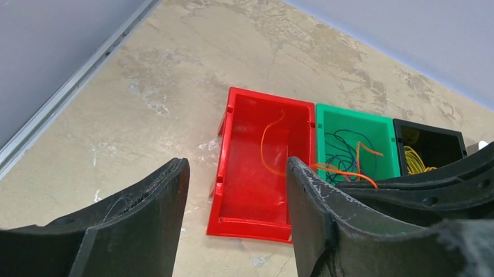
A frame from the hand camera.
Q1. Is the black bin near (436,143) to your left, gripper-wise?
A) Yes
B) No
A1. B

Q2. Depth estimate for the black bin, please.
A) 991 millimeters
B) 474 millimeters
C) 227 millimeters
A2. B

